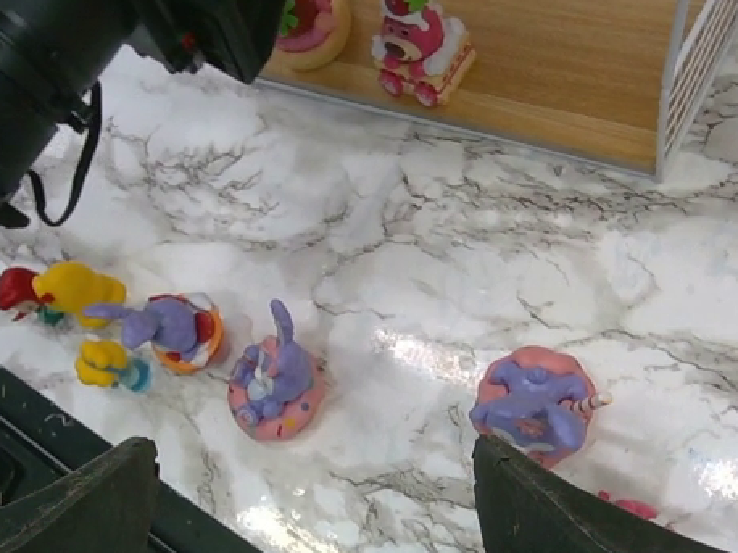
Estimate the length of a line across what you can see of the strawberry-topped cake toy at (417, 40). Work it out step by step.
Actual size ≈ 5.8 cm
Edges: (381, 32), (474, 53)
Apparent size = sqrt((474 - 381)^2 + (53 - 32)^2) = 95 px
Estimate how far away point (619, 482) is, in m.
0.307
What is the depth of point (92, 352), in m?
0.396
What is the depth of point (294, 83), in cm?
44.0
